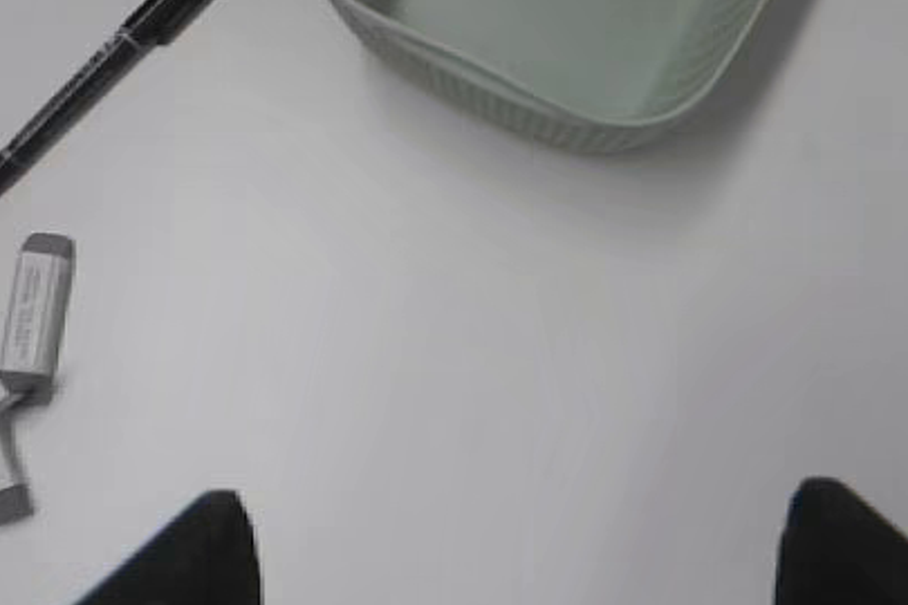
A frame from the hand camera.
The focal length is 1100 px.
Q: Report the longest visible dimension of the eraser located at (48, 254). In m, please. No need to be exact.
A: Around 0.06m, longest side.
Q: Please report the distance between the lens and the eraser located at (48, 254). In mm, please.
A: About 405mm.
